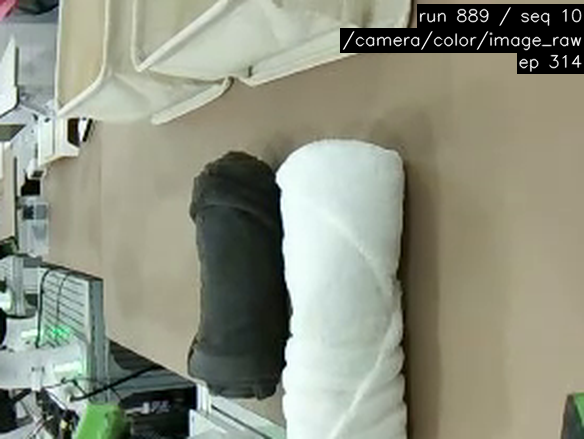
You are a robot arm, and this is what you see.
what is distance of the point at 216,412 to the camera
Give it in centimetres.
Its depth is about 119.0 cm.

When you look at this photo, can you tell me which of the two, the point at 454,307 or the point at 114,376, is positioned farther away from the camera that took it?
The point at 114,376 is farther.

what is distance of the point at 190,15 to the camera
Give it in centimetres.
70.7 cm from the camera.

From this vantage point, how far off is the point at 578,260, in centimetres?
The point at 578,260 sits about 37.8 cm away.

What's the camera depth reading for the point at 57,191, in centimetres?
Estimated at 273.2 cm.

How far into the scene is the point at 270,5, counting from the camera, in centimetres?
47.0 cm.

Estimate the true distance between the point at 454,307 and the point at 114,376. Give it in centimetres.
roughly 188.8 cm

